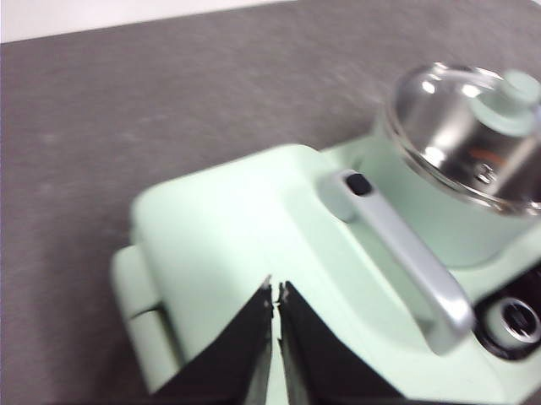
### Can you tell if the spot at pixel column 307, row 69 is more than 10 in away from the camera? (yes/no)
Yes

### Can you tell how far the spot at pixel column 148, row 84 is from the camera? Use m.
Roughly 0.488 m

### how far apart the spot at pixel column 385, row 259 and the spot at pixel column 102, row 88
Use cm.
Roughly 39.9 cm

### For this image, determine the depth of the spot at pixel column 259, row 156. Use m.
Roughly 0.322 m

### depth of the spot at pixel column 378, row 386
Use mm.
Roughly 70 mm

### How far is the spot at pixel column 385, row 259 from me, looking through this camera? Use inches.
Roughly 10.4 in

